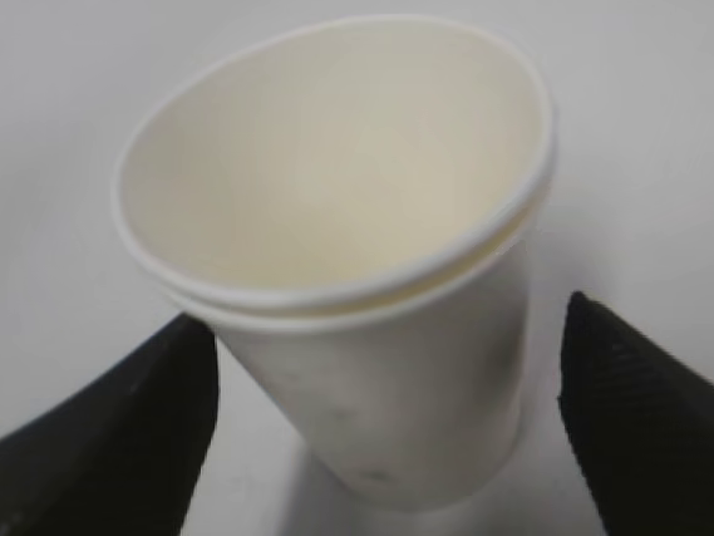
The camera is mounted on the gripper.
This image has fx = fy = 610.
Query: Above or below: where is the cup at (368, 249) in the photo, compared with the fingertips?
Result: In the photo, the cup at (368, 249) is above the fingertips.
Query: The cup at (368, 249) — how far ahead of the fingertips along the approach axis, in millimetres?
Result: Roughly 24 millimetres ahead of the tips.
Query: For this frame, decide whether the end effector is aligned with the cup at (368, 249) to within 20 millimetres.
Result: Yep.
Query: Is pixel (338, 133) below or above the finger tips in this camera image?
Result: Pixel (338, 133) appears above the finger tips in the camera image.
